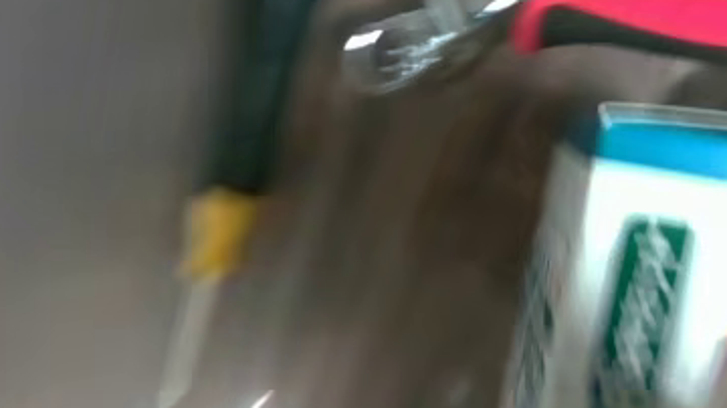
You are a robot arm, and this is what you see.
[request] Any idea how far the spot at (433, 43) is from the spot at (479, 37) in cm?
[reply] 1
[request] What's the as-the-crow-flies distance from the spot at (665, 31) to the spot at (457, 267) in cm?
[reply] 8
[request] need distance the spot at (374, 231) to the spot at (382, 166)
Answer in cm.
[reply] 2
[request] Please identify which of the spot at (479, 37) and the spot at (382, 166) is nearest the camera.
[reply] spot at (479, 37)
